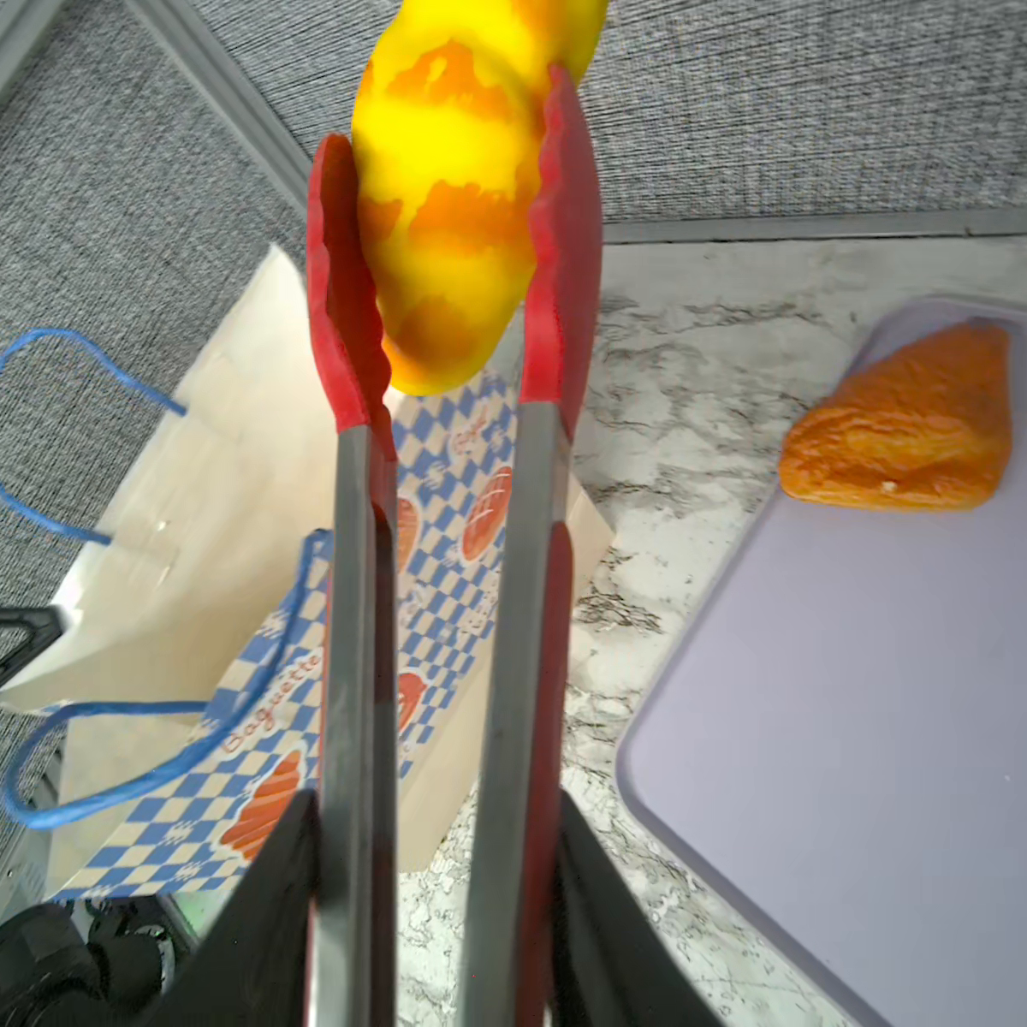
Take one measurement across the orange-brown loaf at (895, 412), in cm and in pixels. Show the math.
True size ≈ 9.1 cm
Edge pixels: (895, 352), (895, 510)
Size in the image = 510 − 352 = 158 px
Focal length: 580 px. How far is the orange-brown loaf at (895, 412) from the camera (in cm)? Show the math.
Depth = focal length × true size / size in the image = 580 × 9.1 / 158 = 33.4 cm
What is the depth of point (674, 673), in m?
0.389
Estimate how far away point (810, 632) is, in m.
0.358
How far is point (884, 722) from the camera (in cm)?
32.4
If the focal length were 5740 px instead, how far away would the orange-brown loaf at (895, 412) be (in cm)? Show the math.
Depth = focal length × true size / size in the image = 5740 × 9.1 / 158 = 330.6 cm
